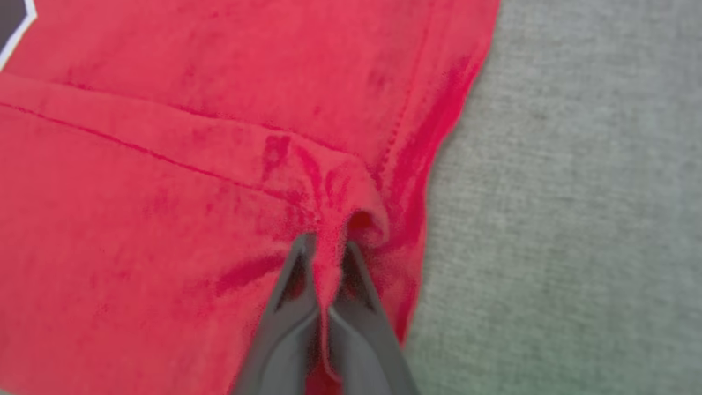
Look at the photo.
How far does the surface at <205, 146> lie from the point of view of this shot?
4.3in or so.
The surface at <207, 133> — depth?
Estimated at 4.4in.
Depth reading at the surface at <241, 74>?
Roughly 4.6in.
